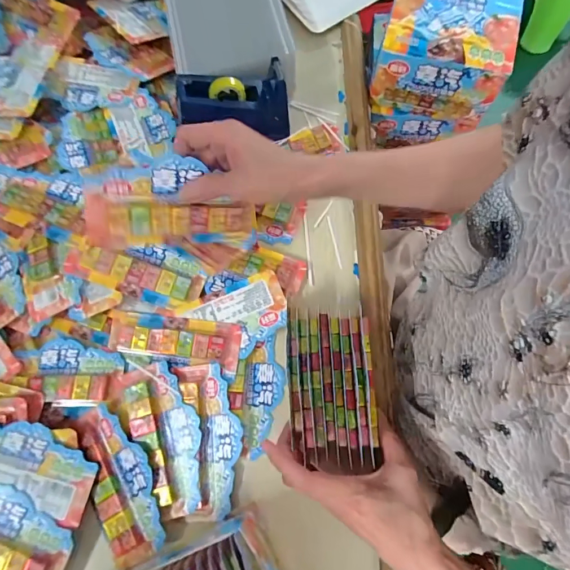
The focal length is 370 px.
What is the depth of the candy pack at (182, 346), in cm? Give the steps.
Opposite edges: (108, 334), (239, 353)
True size ≈ 14.2 cm
Size in pixels = √((239 - 108)² + (353 - 334)²) = 132 px
Distance = focal length × true size / size in pixels = 370 × 14.2 / 132 = 39.8 cm
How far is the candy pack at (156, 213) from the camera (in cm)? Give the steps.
Opposite edges: (83, 211), (255, 209)
True size ≈ 15.2 cm
Size in pixels = √((255 - 83)² + (211 - 209)²) = 172 px
Distance = focal length × true size / size in pixels = 370 × 15.2 / 172 = 32.7 cm
